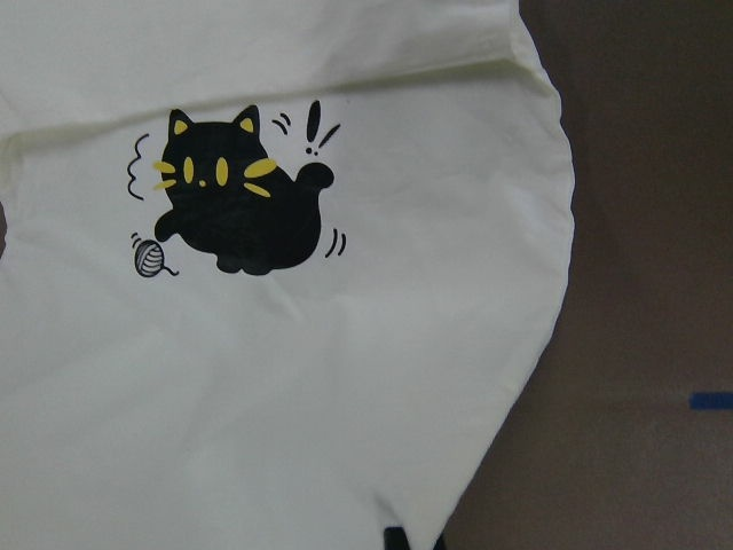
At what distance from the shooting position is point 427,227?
1.100 feet

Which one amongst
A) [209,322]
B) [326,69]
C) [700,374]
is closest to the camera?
[700,374]

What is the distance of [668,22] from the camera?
0.288 metres

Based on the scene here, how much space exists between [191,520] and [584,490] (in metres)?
0.260

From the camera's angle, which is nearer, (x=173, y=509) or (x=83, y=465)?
(x=173, y=509)

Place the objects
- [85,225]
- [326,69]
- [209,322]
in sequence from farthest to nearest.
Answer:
[85,225], [209,322], [326,69]

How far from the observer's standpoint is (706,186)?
291 millimetres

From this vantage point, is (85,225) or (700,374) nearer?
(700,374)

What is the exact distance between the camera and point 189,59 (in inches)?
15.08

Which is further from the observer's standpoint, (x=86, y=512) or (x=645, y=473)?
(x=86, y=512)

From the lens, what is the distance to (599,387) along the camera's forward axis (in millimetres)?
323

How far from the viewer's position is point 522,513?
1.134ft

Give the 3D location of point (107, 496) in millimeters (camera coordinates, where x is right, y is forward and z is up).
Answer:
(-192, 389, -164)

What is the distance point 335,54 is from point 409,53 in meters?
0.050

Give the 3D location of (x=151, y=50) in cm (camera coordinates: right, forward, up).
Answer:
(-16.1, 39.4, 16.5)

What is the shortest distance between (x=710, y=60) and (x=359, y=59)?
199 millimetres

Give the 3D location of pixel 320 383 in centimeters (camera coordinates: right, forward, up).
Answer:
(-3.1, 34.4, -7.1)

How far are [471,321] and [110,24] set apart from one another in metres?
0.351

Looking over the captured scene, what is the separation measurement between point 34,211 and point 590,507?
482mm

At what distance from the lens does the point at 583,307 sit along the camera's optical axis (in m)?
0.320

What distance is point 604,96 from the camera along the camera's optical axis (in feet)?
0.995

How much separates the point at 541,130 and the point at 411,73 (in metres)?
0.087

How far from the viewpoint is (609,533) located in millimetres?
327
